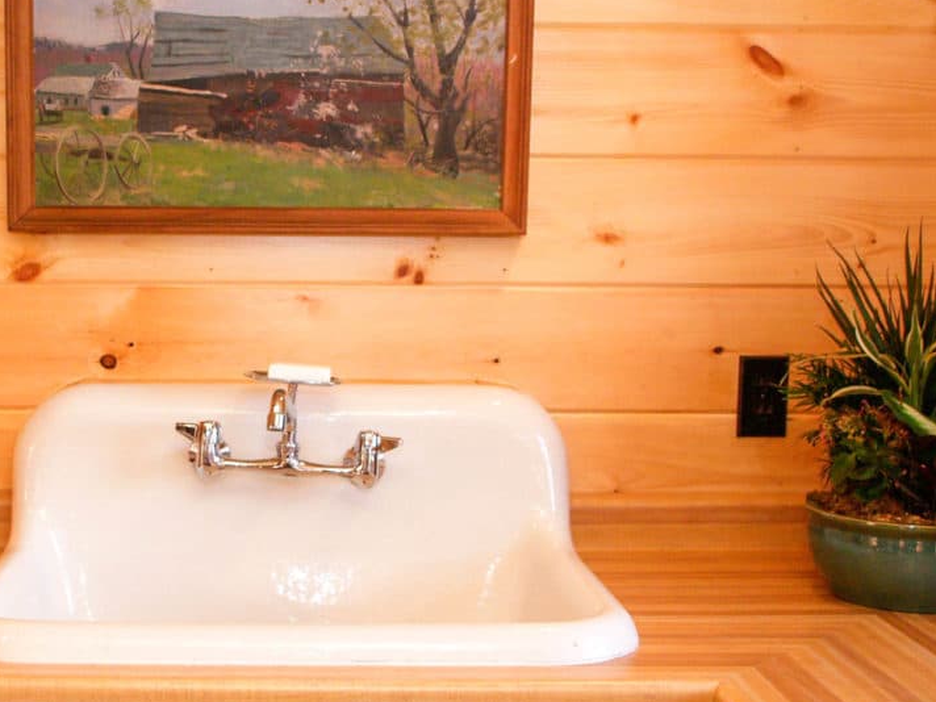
Where along the depth axis is the teal ceramic planter, counting from the camera (centimetres)? A rough figure will do. Spell it out.
One hundred eighty-seven centimetres.
What's the distance to the white farmhouse sink from the camera position (centimetres)? A rough figure will do. Spell it out.
Two hundred twelve centimetres.
distance camera pixel <363, 67>
Use centimetres. A rough figure will do. Spell it out.
Two hundred eighteen centimetres.
Please tell me the depth of pixel <774, 274> as seen from the camera. Use centimetres. A rough figure will do. Spell it out.
Two hundred twenty-two centimetres.
Estimate depth: pixel <668, 21>. Use centimetres. A rough figure will do. Spell it out.
Two hundred eighteen centimetres.
For this image, is pixel <558, 324> less than 300 centimetres away from the camera?
Yep.
